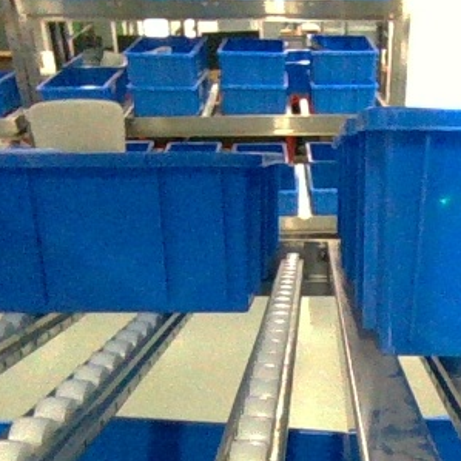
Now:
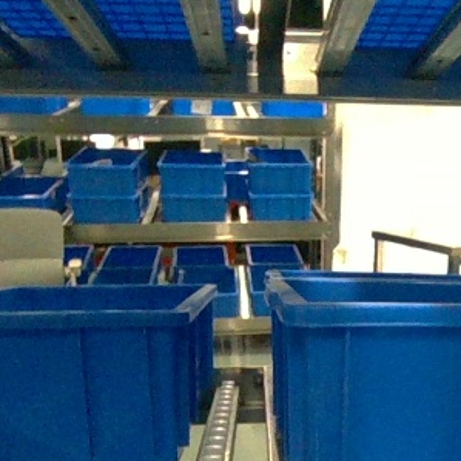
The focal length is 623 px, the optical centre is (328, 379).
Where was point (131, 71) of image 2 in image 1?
out of view
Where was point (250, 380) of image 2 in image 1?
[314, 253]
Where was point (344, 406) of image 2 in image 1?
[421, 216]
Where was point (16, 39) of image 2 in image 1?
out of view
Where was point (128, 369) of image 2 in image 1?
[203, 212]
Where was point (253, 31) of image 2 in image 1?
out of view
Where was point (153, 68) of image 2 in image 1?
out of view
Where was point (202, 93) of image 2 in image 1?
out of view
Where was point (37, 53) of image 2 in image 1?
out of view
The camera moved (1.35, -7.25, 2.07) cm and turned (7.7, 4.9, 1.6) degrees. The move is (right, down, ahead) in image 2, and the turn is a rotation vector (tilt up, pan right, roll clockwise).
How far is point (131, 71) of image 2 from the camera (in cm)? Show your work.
In image 1: out of view, so can't triangulate
Depth by eye ≈ 87.0 cm
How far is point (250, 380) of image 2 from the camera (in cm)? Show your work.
In image 1: (314, 253)
Lens distortion: small
With the camera's turn undone = (314, 253) rotated by (-7.7, -4.9, -1.6) degrees = (259, 339)
Shift in y = 339 − 380 = -41 px
Pixels from centre = 339 − 379 = -40 px
Depth = (focal length × move down − pixels from centre × move ahead) / shift = (623 × (-7.25) − (-40) × 2.07) / (-41) = (-4516.75 − (-82.8)) / (-41) = -4433.95 / (-41) = 108.1 cm
